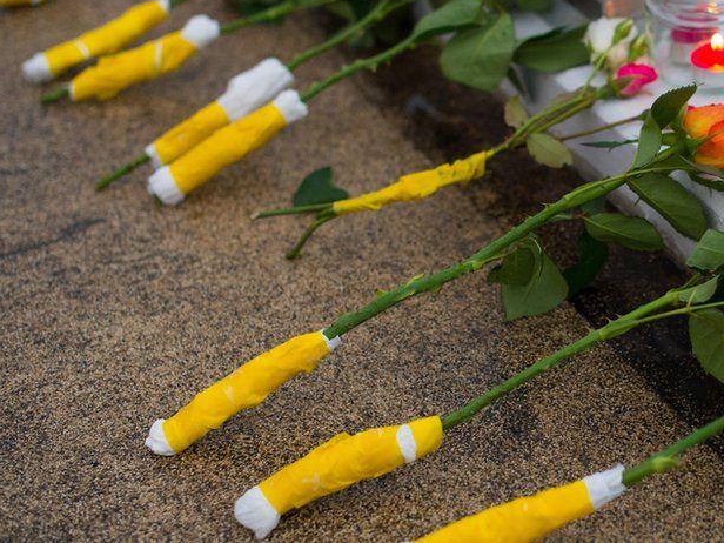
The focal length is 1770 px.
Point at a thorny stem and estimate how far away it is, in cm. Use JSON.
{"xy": [478, 255], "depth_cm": 103.6}
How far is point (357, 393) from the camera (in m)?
1.059
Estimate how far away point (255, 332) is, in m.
1.114
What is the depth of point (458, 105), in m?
1.334
